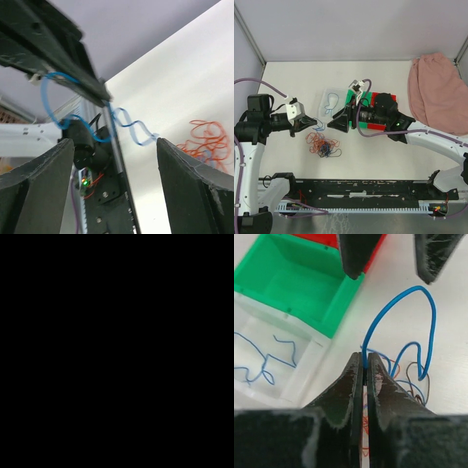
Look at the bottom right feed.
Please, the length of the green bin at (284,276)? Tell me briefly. Measured end to end, the green bin at (284,276) is approximately 0.183 meters.
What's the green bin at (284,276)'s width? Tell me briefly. A grasp on the green bin at (284,276) requires a jaw opening of about 0.119 meters.
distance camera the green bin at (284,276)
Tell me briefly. From the viewpoint of this photo, the green bin at (284,276) is 0.514 meters away.
